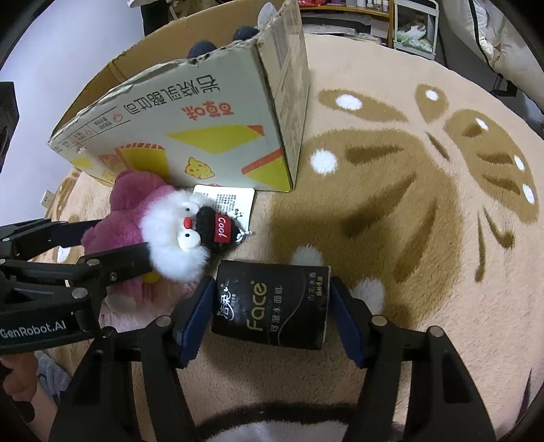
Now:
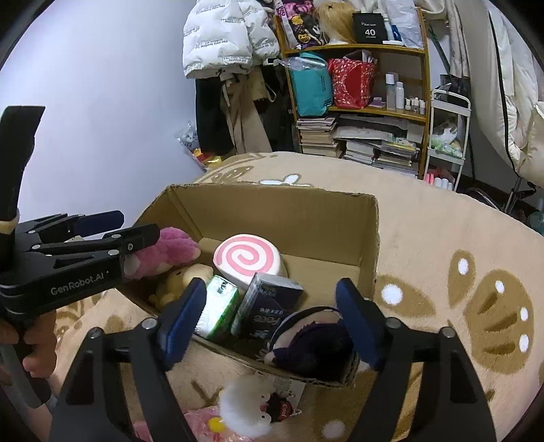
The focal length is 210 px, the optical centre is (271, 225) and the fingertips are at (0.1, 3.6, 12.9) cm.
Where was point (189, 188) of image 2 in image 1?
[127, 52]
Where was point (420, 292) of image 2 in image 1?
[383, 103]
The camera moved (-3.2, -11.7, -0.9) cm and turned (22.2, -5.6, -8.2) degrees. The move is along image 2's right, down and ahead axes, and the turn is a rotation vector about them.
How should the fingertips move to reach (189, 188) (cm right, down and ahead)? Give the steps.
In image 1: (127, 52)
Lens distortion: too large to triangulate
Estimated depth ≈ 23.7 cm
Right of the camera ≈ -9.9 cm
Down from the camera ≈ -4.5 cm
From the fingertips = (right, down, depth) - fingertips = (-9.9, -4.5, 23.7) - (0.1, 3.6, 12.9) = (-10.0, -8.1, 10.8) cm
Would closing now pinch that exact spot? no
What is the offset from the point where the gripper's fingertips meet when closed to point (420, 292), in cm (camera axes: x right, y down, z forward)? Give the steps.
In image 1: (383, 103)
Lens distortion: too large to triangulate
Estimated depth ≈ 19.4 cm
Right of the camera ≈ 17.7 cm
Down from the camera ≈ 7.9 cm
From the fingertips = (right, down, depth) - fingertips = (17.7, 7.9, 19.4) - (0.1, 3.6, 12.9) = (17.6, 4.3, 6.5) cm
Would closing now pinch that exact spot? no
